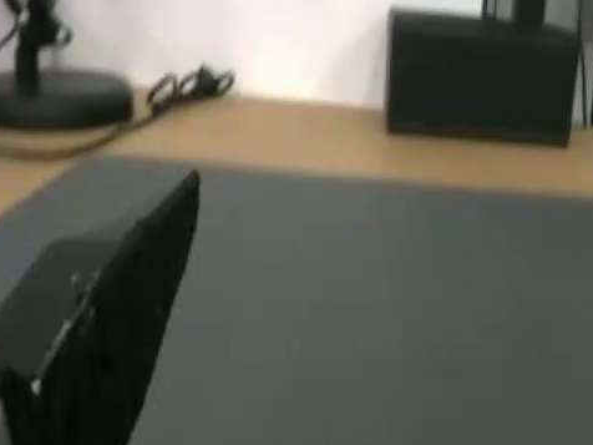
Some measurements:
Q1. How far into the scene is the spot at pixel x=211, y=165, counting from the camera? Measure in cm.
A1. 53 cm

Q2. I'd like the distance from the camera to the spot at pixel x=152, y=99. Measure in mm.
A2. 707 mm

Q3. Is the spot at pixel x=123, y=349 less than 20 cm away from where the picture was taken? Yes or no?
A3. yes

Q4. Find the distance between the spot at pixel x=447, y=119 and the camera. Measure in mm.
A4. 644 mm

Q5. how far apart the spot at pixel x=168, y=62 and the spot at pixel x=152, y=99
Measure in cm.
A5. 12 cm

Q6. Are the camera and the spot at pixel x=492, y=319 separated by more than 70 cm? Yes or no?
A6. no

